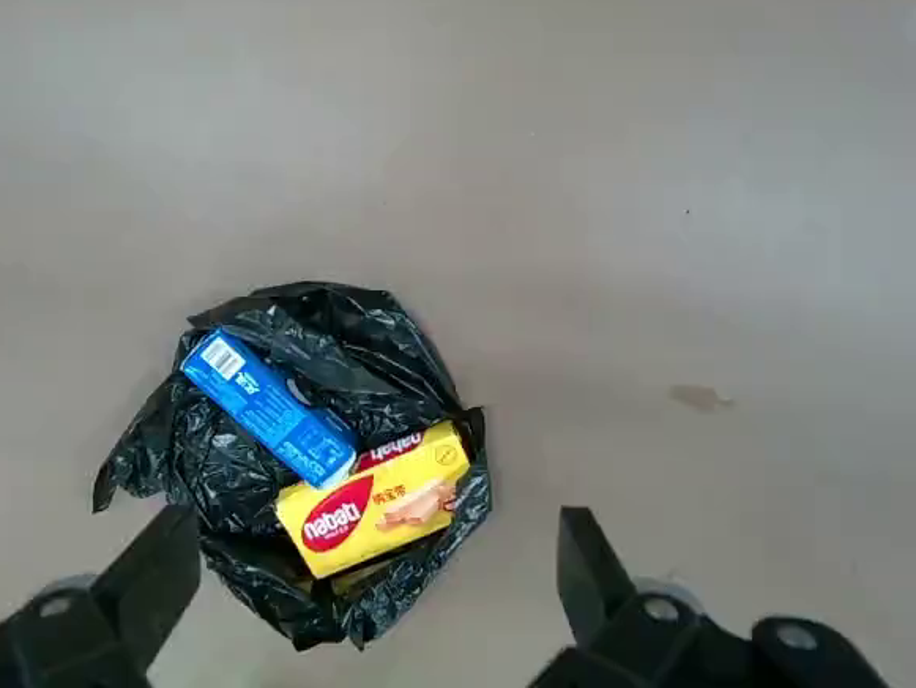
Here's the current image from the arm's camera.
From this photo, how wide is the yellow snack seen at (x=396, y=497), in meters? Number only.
0.104
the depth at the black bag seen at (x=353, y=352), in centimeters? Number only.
59.7
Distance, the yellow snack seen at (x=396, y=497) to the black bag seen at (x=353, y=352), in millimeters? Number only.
155
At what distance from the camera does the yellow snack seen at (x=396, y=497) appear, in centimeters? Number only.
61.9
